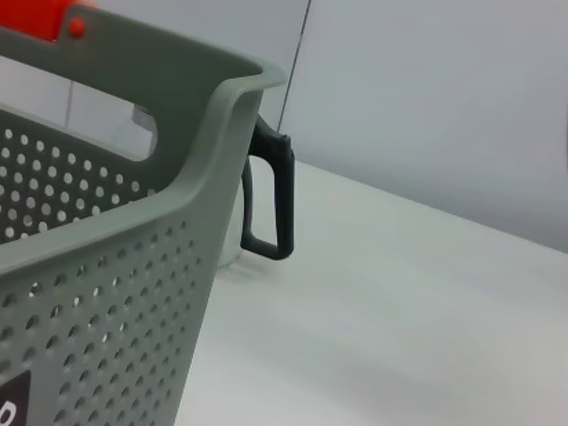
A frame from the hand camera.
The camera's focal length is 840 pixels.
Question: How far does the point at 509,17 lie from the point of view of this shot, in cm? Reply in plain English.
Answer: The point at 509,17 lies at roughly 89.7 centimeters from the camera.

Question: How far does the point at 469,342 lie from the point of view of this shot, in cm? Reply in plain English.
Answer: The point at 469,342 lies at roughly 61.6 centimeters from the camera.

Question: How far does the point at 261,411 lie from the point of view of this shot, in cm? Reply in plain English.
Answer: The point at 261,411 lies at roughly 46.2 centimeters from the camera.

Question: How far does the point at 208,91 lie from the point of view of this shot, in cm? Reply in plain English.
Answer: The point at 208,91 lies at roughly 36.9 centimeters from the camera.

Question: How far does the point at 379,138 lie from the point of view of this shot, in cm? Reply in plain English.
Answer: The point at 379,138 lies at roughly 97.3 centimeters from the camera.

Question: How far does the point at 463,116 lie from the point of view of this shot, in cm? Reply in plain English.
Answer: The point at 463,116 lies at roughly 93.7 centimeters from the camera.

